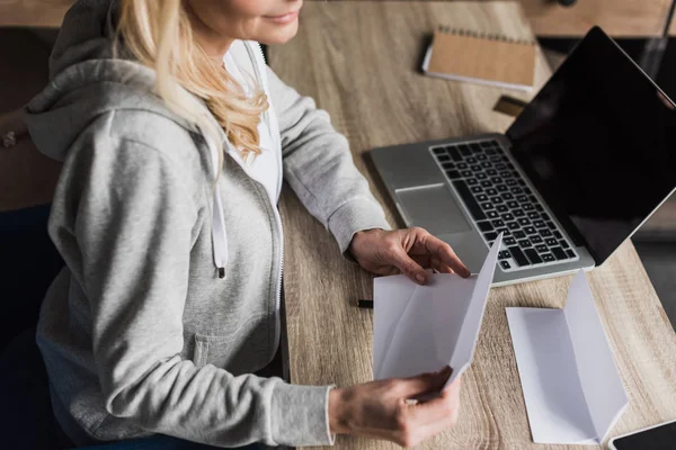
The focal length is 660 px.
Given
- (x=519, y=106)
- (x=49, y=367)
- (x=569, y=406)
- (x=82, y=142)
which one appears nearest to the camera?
(x=82, y=142)

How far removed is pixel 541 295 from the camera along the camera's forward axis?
0.94 meters

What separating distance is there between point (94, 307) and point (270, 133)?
37 centimetres

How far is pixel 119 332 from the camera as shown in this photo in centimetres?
71

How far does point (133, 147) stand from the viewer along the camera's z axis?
66cm

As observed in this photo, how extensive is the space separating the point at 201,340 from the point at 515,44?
36.7 inches

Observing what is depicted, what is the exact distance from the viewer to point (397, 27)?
1.45 m

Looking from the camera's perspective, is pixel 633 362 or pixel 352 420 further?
pixel 633 362

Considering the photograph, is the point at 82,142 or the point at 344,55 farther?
the point at 344,55

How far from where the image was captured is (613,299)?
0.94 m

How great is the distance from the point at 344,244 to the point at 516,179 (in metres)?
0.34

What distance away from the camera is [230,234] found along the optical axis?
2.69ft

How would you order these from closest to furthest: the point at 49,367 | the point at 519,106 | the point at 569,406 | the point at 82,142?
the point at 82,142 → the point at 569,406 → the point at 49,367 → the point at 519,106

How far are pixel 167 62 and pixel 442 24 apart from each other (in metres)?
0.94

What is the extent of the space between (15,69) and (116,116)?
1.07 metres

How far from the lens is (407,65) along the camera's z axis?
135cm

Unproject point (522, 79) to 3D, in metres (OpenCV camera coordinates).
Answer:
(0.37, -0.29, 1.32)

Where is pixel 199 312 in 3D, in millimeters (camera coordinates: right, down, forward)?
(-184, 117, 877)

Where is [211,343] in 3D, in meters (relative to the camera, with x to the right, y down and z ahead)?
(-0.18, 0.16, 0.91)

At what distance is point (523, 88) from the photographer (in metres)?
1.30

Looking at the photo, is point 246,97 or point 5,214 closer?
point 246,97

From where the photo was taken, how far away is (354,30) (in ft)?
4.69

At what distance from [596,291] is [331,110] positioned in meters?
0.56
